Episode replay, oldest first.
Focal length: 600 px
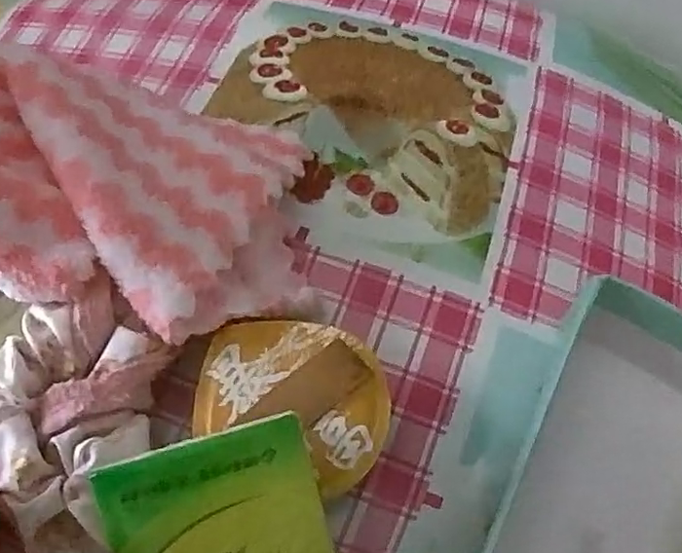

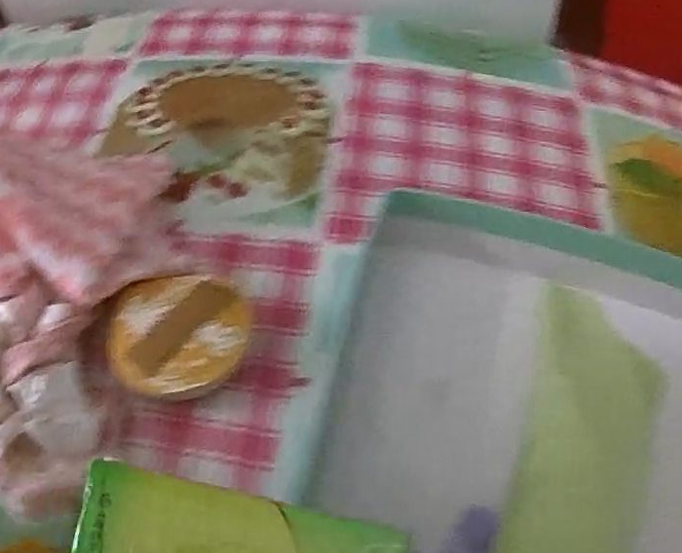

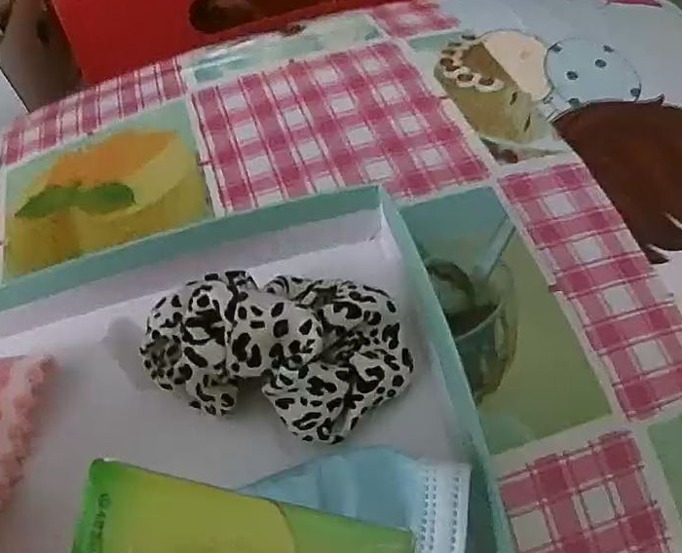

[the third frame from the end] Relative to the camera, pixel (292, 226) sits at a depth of 19.2 centimeters.
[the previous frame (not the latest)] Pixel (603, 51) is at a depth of 38.6 centimeters.
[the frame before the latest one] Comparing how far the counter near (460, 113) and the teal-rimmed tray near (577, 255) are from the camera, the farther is the counter.
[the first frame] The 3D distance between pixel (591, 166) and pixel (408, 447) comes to 13.3 centimeters.
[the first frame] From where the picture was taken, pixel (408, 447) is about 15.8 centimeters away.
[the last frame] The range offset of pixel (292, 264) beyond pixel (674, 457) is 6.1 centimeters.
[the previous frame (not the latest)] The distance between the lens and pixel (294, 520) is 9.9 centimeters.
